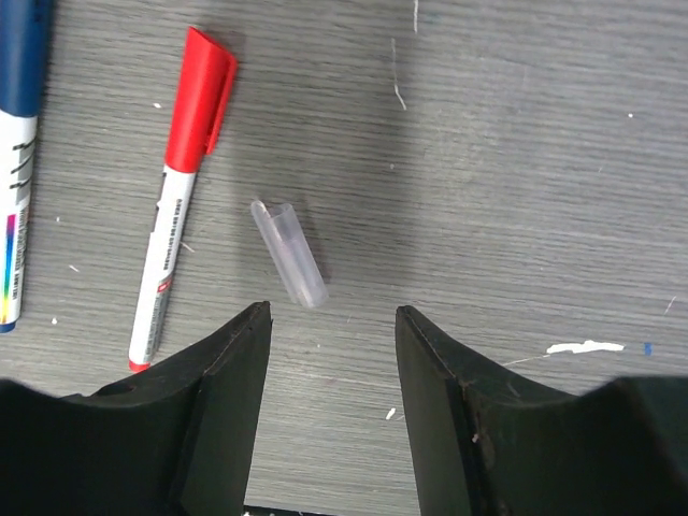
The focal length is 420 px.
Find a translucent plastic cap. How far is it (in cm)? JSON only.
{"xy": [277, 223], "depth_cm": 14.9}
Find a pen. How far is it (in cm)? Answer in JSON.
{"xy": [209, 67], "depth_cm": 12.0}
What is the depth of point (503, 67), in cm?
12.5
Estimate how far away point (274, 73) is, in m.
0.129
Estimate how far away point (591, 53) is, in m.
0.122
